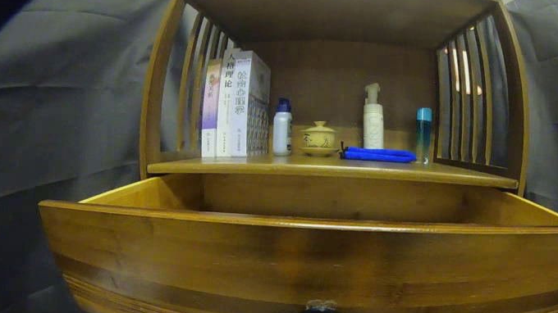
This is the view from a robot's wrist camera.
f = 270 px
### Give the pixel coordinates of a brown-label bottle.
I don't see the brown-label bottle anywhere in the frame.

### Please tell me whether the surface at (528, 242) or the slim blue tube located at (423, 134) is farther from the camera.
the slim blue tube located at (423, 134)

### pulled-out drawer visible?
yes

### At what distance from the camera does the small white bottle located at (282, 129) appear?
around 55.4 cm

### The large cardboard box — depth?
The camera can't see the large cardboard box from here.

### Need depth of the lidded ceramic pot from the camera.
around 54.3 cm

